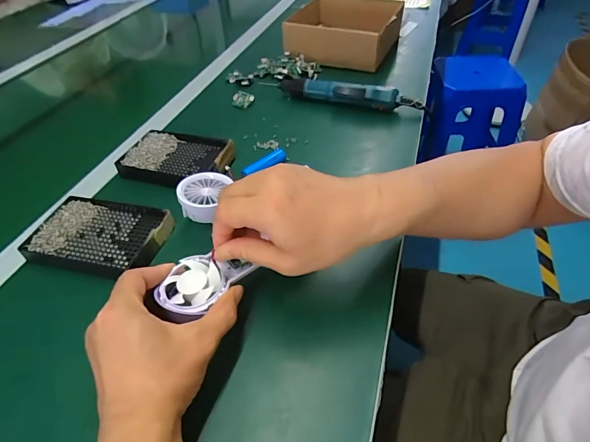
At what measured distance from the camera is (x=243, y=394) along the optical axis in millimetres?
298

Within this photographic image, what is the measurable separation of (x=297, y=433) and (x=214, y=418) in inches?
2.56

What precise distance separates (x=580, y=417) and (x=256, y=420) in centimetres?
26.2

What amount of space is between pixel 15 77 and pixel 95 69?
2.986 feet

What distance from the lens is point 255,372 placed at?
12.44 inches

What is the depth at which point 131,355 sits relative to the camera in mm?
245

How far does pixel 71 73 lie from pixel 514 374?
1739 millimetres

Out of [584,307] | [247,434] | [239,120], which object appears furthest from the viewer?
[239,120]

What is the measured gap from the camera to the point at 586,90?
124.7cm

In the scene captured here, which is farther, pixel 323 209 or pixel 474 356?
pixel 474 356

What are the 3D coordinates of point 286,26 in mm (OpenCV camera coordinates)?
(-16, -369, 692)

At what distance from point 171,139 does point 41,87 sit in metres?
1.257

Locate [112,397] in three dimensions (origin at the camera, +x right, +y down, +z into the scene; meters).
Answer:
(-0.118, 0.114, 0.236)

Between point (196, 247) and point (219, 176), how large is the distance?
90mm

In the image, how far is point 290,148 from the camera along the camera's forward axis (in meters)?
0.540

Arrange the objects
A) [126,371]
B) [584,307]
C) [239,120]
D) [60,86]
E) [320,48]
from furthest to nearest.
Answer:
1. [60,86]
2. [320,48]
3. [239,120]
4. [584,307]
5. [126,371]

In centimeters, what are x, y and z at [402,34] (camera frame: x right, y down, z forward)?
(24.9, -43.0, 84.4)

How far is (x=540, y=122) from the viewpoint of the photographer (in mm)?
1589

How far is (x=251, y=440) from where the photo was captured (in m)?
0.269

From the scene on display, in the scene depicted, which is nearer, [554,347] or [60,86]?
[554,347]

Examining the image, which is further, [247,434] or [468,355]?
[468,355]

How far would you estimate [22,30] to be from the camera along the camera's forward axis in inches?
49.46

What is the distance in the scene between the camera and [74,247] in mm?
400
